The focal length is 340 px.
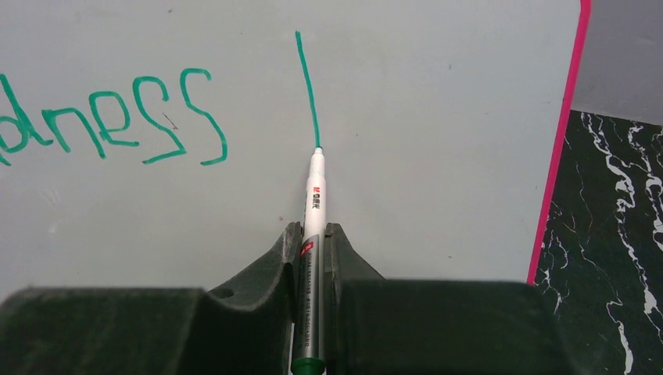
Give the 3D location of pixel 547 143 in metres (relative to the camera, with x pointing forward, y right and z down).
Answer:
(0.210, 0.135, -0.030)

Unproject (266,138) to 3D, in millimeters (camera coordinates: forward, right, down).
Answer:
(192, -37, -30)

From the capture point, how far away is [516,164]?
0.21m

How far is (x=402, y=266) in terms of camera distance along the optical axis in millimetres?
234

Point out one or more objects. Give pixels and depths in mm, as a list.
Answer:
- white green-tipped marker pen (315, 195): 159 mm
- green vertical stroke (310, 90): 185 mm

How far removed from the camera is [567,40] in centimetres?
18.9

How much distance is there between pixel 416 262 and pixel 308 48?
0.505 ft

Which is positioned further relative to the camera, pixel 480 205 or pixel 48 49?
pixel 480 205

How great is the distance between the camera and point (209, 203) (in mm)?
202

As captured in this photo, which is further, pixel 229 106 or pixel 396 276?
pixel 396 276

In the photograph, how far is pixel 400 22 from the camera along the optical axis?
6.99 inches

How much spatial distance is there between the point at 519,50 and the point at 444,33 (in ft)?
0.15

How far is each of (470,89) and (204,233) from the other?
0.18 metres

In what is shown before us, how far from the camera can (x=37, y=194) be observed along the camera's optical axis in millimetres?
188

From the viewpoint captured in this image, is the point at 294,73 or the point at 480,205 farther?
the point at 480,205

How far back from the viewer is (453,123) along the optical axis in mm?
200

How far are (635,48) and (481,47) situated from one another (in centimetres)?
43.0

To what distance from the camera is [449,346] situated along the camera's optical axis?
0.03 meters
